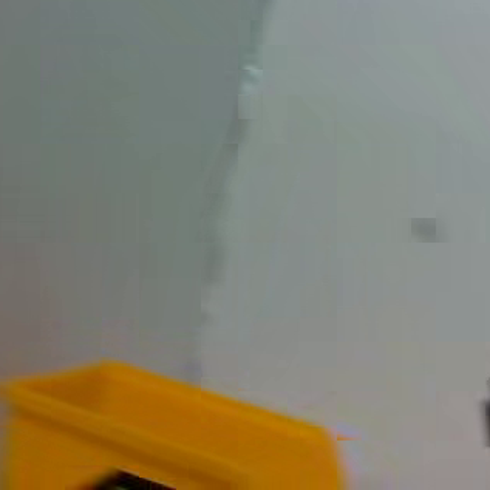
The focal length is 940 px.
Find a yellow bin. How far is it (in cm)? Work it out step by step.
Pixel: (88, 424)
Edge pixels: (10, 425), (314, 425)
Size in pixels = 314 - 10 = 304 px
True size ≈ 21.0 cm
Distance = focal length × true size / size in pixels = 940 × 21.0 / 304 = 64.9 cm
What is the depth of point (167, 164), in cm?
86.5
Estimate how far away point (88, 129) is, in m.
0.755
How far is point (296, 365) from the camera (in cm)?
93.1
